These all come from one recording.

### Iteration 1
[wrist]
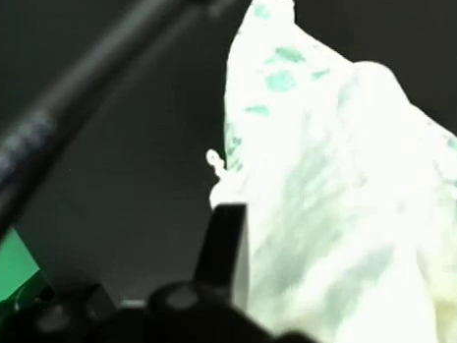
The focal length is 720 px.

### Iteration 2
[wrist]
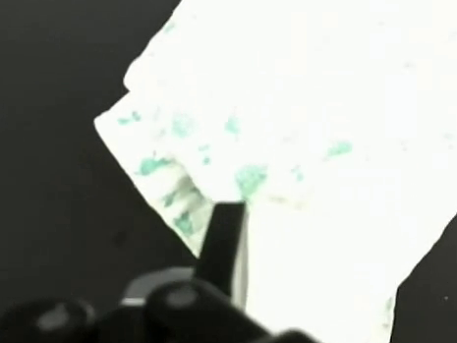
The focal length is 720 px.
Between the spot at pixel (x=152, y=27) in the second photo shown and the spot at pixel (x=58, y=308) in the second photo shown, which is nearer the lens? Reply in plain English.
Comparing the spot at pixel (x=58, y=308) in the second photo shown and the spot at pixel (x=152, y=27) in the second photo shown, the smaller distance from the camera belongs to the spot at pixel (x=58, y=308) in the second photo shown.
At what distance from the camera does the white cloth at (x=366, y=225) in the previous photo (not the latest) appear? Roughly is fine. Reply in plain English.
The white cloth at (x=366, y=225) in the previous photo (not the latest) has a depth from the camera of 21 cm.
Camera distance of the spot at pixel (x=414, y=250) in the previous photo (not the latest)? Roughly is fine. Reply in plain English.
The camera sees the spot at pixel (x=414, y=250) in the previous photo (not the latest) at a depth of 20 cm.
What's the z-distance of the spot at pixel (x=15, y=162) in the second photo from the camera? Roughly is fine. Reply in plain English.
The camera sees the spot at pixel (x=15, y=162) in the second photo at a depth of 32 cm.
